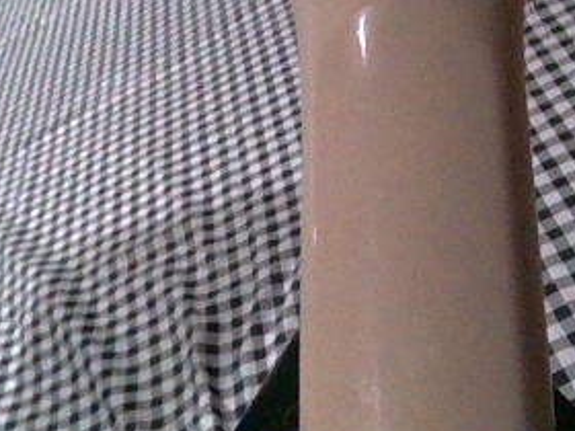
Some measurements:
[INFO] closer: the surface at column 138, row 232 or the surface at column 35, row 427: surface at column 35, row 427
[INFO] closer: the beige handle at column 422, row 140 or the surface at column 165, row 33: beige handle at column 422, row 140
[INFO] closer: the surface at column 270, row 395 or the surface at column 52, row 329: surface at column 270, row 395
